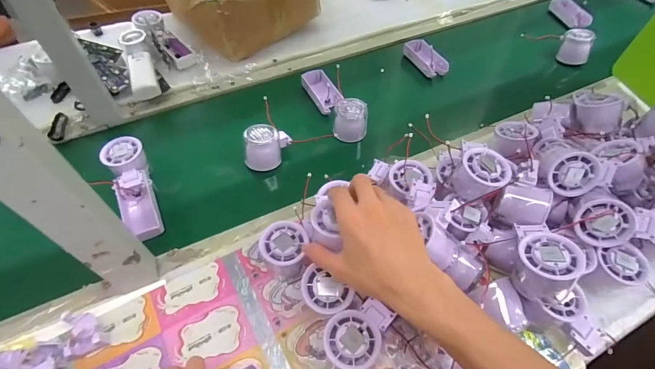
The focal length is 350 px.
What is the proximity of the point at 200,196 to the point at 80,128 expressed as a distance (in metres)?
0.262

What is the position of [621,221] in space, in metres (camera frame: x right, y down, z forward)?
(0.336, 0.042, 0.402)

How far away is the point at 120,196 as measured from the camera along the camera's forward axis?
501 mm

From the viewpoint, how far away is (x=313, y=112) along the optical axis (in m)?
0.671

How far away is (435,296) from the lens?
294mm

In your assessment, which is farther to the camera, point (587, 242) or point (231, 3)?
point (231, 3)

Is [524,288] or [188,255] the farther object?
[188,255]

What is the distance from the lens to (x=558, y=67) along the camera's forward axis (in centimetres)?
76.8

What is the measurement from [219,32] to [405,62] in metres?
0.395

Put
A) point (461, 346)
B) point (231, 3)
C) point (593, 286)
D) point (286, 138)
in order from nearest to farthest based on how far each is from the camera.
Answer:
point (461, 346)
point (593, 286)
point (286, 138)
point (231, 3)

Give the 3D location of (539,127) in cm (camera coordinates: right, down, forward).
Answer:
(31.9, -8.5, 53.0)

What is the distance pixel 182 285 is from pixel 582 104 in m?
0.625

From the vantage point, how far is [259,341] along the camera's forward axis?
1.322 ft

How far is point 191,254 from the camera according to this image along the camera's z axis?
468 millimetres

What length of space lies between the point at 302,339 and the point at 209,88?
0.495 metres

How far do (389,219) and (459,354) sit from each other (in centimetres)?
12.3

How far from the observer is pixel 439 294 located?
0.296 metres

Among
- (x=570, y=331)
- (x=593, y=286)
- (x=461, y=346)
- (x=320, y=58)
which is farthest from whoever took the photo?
(x=320, y=58)

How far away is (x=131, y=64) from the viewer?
2.150 feet

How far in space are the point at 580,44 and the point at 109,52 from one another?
3.075 feet

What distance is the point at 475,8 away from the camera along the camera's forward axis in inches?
33.88

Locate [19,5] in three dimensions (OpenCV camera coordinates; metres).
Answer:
(-0.394, -0.229, 0.447)

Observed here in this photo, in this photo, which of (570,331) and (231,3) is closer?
(570,331)
